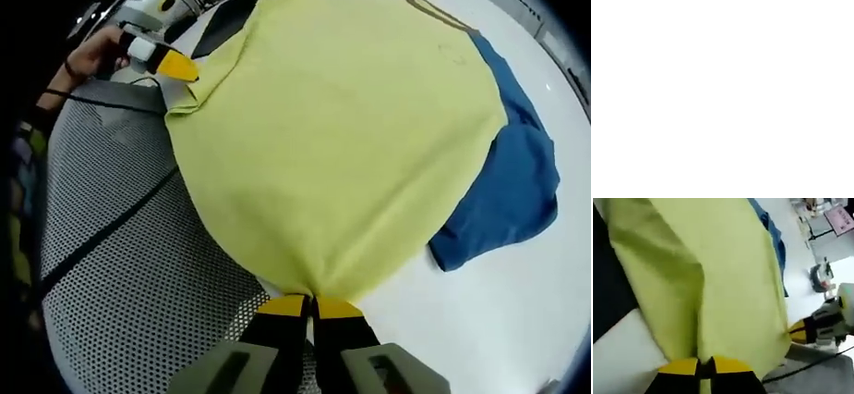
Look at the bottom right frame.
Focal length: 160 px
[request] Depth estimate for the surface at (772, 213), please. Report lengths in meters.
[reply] 0.503 m
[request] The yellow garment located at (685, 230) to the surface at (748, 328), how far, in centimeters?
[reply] 13.6 cm
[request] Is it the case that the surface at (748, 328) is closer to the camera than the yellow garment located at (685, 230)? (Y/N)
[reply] N
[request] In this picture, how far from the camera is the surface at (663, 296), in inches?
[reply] 4.6 in
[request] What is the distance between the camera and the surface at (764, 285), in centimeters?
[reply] 26.8 cm
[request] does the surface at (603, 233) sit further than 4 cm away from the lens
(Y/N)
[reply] Y
